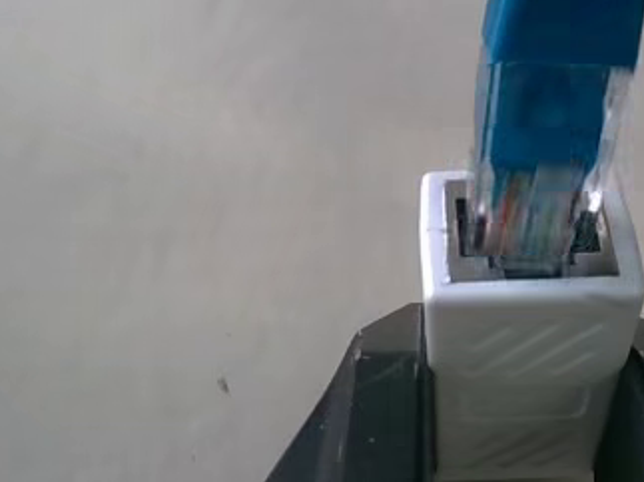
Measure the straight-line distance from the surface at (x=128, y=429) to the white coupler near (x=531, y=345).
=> 5.6 centimeters
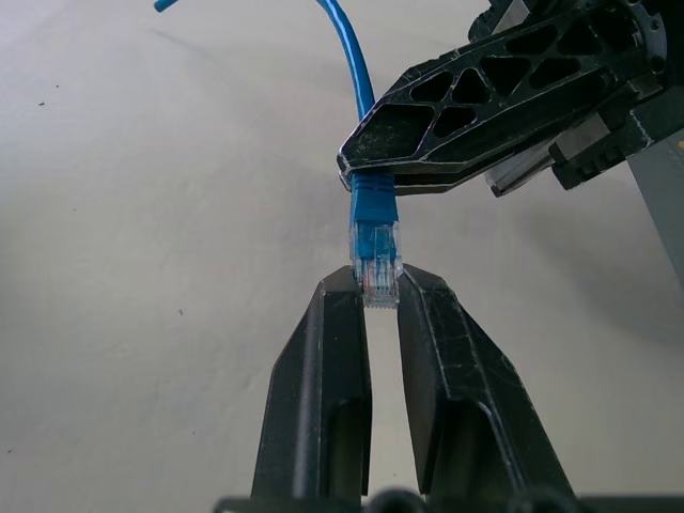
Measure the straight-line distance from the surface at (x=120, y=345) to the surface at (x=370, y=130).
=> 10.0 centimeters
